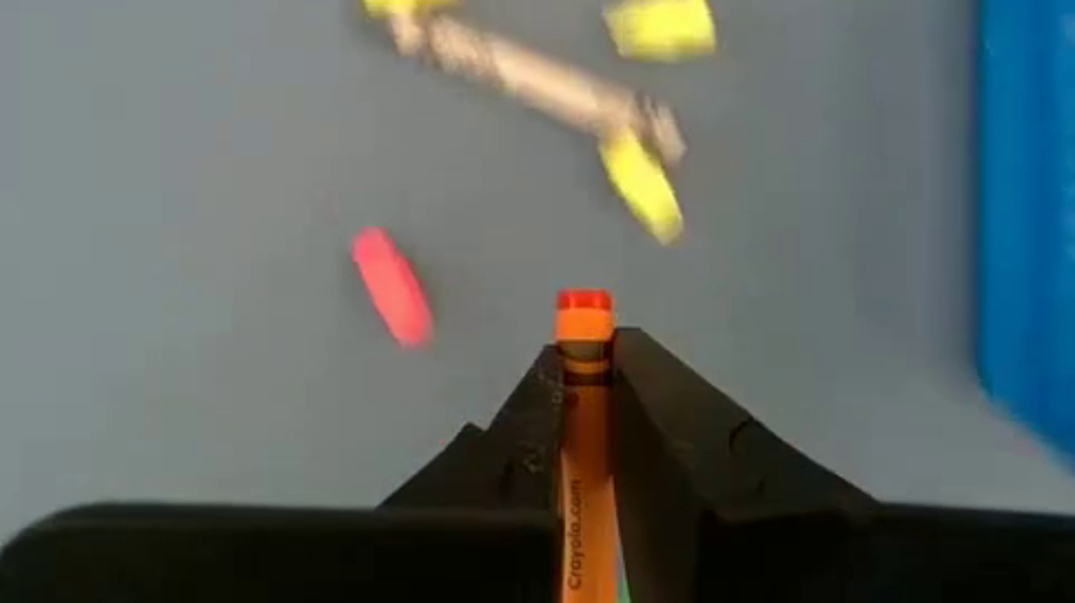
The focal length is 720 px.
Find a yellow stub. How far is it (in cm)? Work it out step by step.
Location: (637, 171)
Opposite edges: (616, 134), (671, 243)
Span in pixels = sqrt((671 - 616)**2 + (243 - 134)**2) = 122 px
True span ~ 3.4 cm
Depth = focal length * true span / span in pixels = 720 * 3.4 / 122 = 20.1 cm
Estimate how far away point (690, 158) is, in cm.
19.3
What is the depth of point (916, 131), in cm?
19.6
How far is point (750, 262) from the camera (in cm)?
19.6
